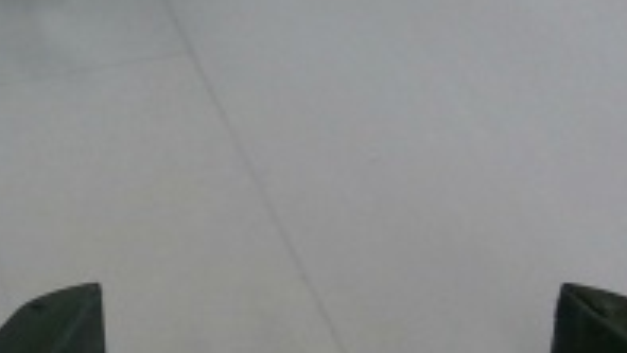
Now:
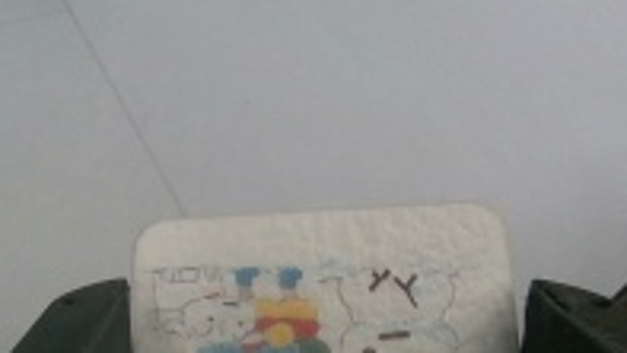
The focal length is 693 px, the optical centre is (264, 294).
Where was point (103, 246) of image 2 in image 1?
[219, 306]
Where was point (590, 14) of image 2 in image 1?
out of view
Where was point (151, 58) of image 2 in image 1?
[274, 107]
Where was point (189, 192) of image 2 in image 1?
[311, 254]
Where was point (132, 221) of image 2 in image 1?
[250, 280]
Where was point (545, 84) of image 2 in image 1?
out of view
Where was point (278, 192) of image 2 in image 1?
[405, 261]
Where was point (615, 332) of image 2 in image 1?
on the gripper
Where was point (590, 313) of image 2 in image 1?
on the gripper
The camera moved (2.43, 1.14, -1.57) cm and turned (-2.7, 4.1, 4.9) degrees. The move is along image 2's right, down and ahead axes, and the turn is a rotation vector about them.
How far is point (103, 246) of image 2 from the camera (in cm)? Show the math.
Match in image 1: (219, 306)
Lens distortion: small
Corrected for the turn = (219, 306) rotated by (2.7, -4.1, -4.9) degrees = (169, 279)
Shift in x = 169 - 103 = 66 px
Pixels from centre = 169 - 264 = -95 px
Depth = (focal length * move right - pixels from centre * move ahead) / shift = (693 * 2.43 - (-95) * (-1.57)) / 66 = (1683.99 - 149.15) / 66 = 1534.84 / 66 = 23.3 cm
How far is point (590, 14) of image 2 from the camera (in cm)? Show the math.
Match in image 1: out of view, so can't triangulate
Depth by eye ≈ 33.5 cm
